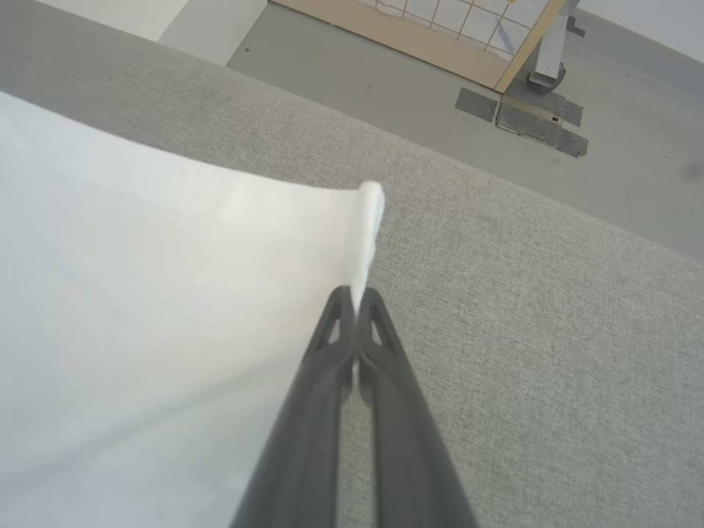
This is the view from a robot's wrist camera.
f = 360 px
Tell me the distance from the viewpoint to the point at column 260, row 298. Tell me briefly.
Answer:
The range from the camera to the point at column 260, row 298 is 146 millimetres.
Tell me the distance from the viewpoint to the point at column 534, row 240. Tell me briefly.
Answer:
The range from the camera to the point at column 534, row 240 is 184 millimetres.
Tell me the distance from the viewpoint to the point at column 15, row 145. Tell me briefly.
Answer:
The range from the camera to the point at column 15, row 145 is 160 millimetres.
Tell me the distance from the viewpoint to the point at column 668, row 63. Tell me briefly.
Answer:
The range from the camera to the point at column 668, row 63 is 618 millimetres.
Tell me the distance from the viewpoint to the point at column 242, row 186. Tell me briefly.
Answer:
The range from the camera to the point at column 242, row 186 is 169 millimetres.
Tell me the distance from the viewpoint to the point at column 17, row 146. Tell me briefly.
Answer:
The range from the camera to the point at column 17, row 146 is 160 millimetres.
